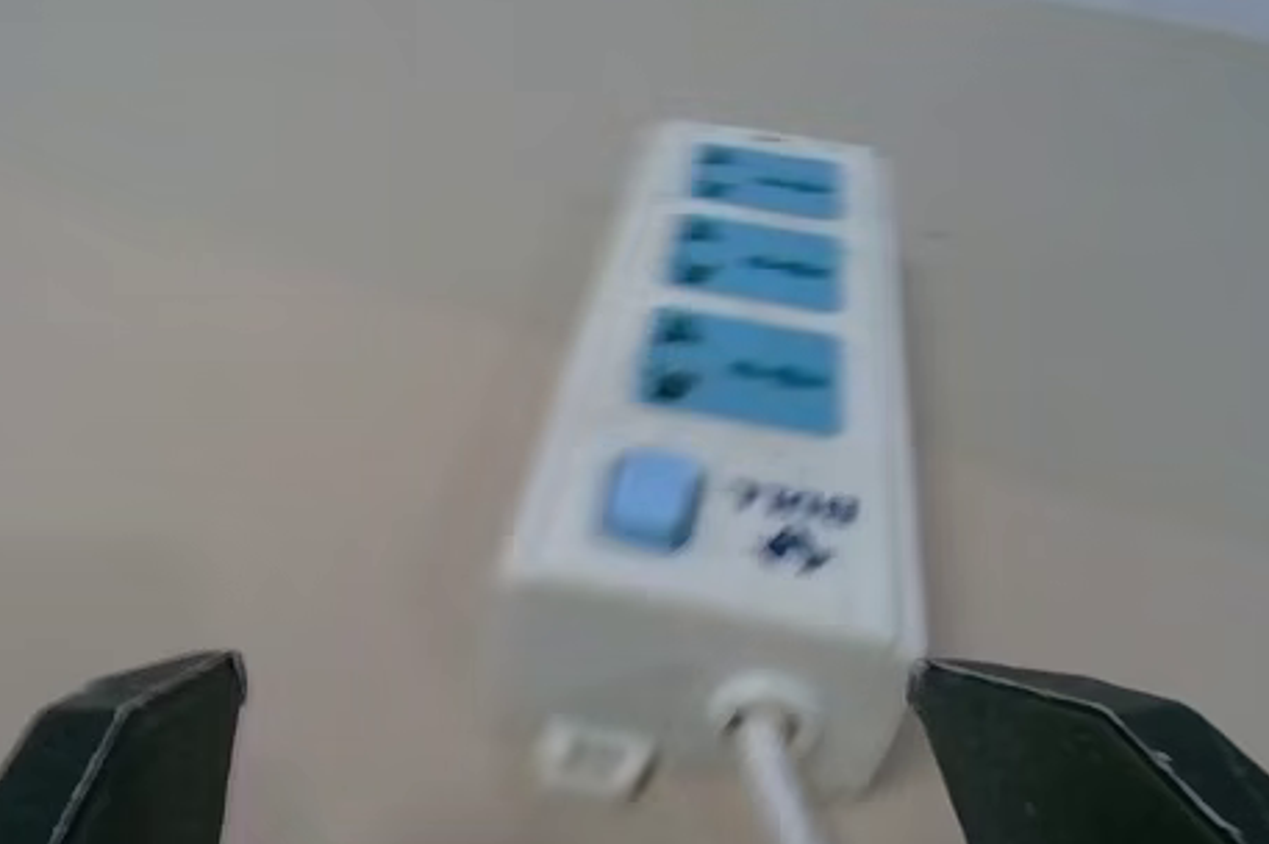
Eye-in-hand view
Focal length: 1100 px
Question: Tell me if the small blue switch at (653,490) is wider than 1in.
a: Yes
b: No
Answer: b: No

Question: How wide is the power strip, for grasping purposes?
a: 4in
b: 2in
Answer: b: 2in

